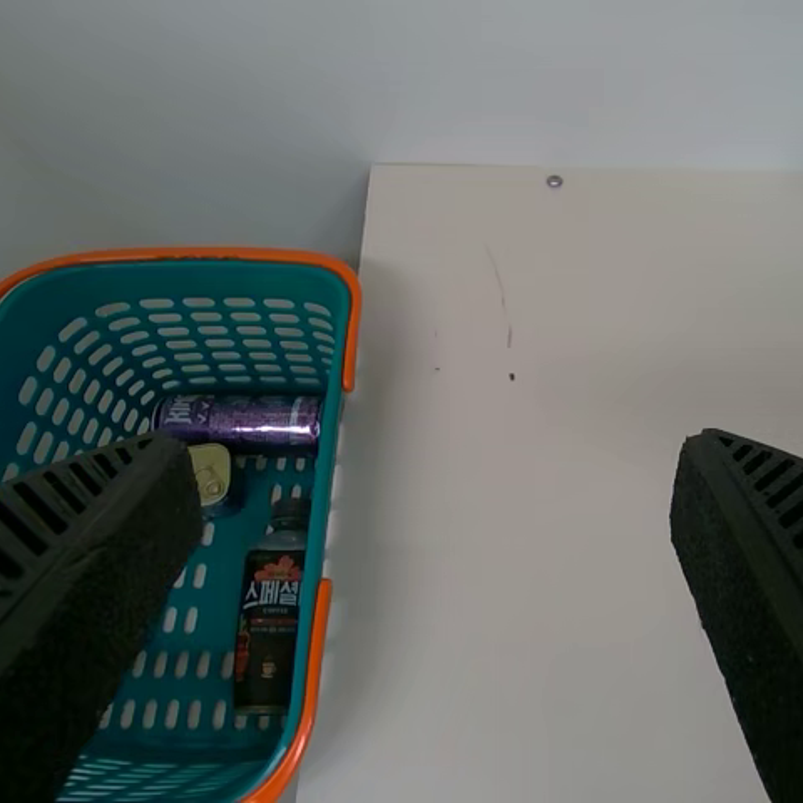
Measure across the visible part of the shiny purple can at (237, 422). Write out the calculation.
Physical span ≈ 4.8 cm
Endpoints: (237, 397), (237, 450)
Span in pixels = 450 − 397 = 53 px
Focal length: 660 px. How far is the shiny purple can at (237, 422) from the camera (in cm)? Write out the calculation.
Depth = focal length × physical span ÷ span in pixels = 660 × 4.8 ÷ 53 = 59.8 cm
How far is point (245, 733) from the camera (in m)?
0.51
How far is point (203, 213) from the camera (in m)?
0.67
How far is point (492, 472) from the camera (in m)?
0.47
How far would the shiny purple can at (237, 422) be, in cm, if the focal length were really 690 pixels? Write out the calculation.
Depth = focal length × physical span ÷ span in pixels = 690 × 4.8 ÷ 53 = 62.5 cm
